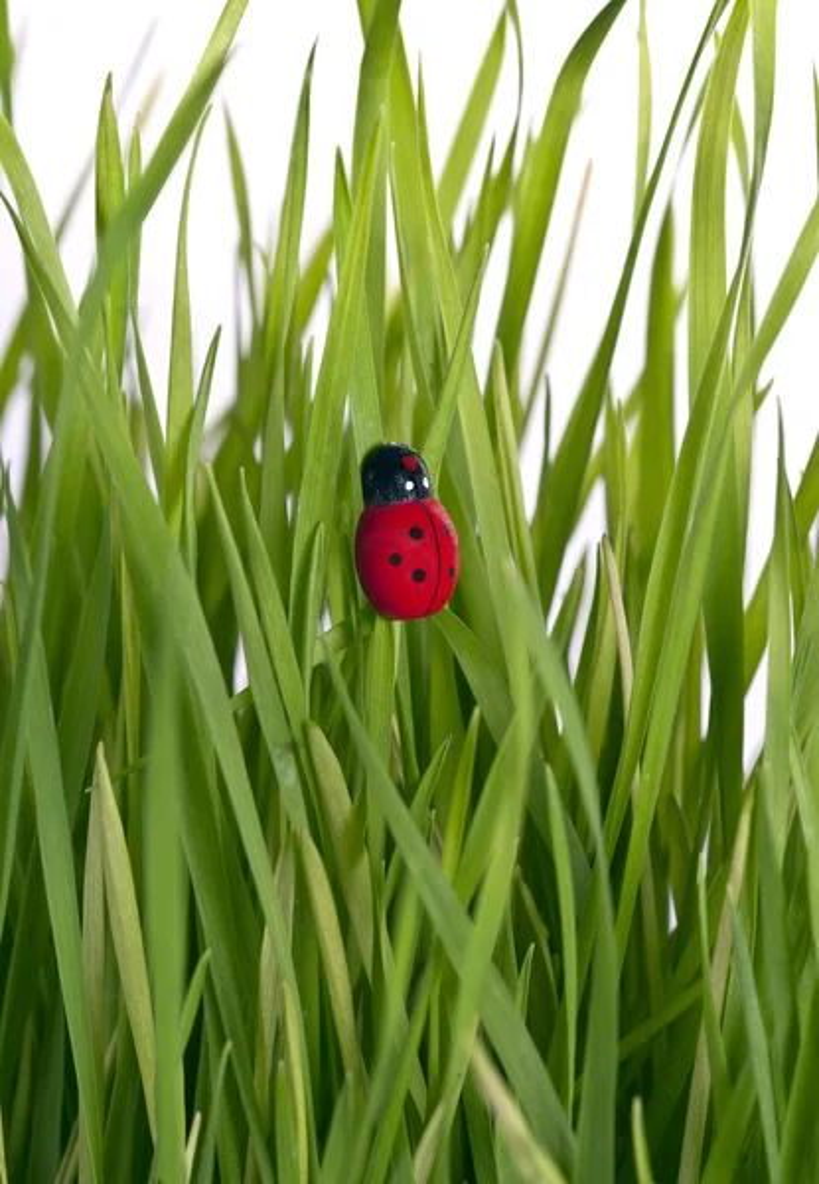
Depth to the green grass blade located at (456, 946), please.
13.2 cm.

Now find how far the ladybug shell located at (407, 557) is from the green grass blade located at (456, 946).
Somewhere around 2.9 cm.

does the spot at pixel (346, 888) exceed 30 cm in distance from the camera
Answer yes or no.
no

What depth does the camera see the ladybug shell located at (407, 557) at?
The camera is 14.5 cm from the ladybug shell located at (407, 557).

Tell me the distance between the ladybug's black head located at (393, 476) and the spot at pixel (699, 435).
2.4 cm

